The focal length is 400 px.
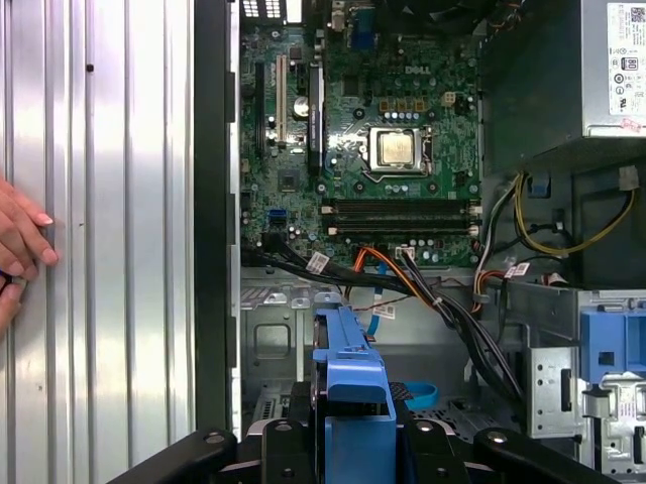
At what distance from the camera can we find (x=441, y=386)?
43.0 cm

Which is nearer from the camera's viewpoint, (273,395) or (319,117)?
(319,117)

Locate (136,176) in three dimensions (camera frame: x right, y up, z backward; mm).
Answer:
(-192, 74, -413)

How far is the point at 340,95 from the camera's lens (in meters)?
0.41

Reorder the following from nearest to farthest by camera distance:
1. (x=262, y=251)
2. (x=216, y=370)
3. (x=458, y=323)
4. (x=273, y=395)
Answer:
(x=216, y=370), (x=458, y=323), (x=262, y=251), (x=273, y=395)

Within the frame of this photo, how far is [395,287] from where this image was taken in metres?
0.36

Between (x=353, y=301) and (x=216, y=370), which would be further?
(x=353, y=301)

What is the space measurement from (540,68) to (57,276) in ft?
1.61

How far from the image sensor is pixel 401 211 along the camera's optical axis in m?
0.40

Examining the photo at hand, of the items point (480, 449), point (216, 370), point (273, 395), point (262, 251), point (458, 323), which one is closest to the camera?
point (480, 449)

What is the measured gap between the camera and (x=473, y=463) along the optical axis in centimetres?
10.3

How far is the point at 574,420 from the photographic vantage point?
267mm

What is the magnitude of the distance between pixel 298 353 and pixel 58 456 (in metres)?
0.27

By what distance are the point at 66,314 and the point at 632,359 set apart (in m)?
0.49

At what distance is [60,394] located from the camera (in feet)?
1.33

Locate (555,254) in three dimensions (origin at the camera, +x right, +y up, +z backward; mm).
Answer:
(224, -6, -379)

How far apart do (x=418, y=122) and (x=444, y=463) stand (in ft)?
1.22

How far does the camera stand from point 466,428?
0.37 metres

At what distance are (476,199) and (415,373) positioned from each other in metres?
0.20

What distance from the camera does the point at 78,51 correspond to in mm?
411

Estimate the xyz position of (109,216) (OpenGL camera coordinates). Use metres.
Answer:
(-0.219, 0.033, -0.411)

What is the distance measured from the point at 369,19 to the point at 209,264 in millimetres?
289
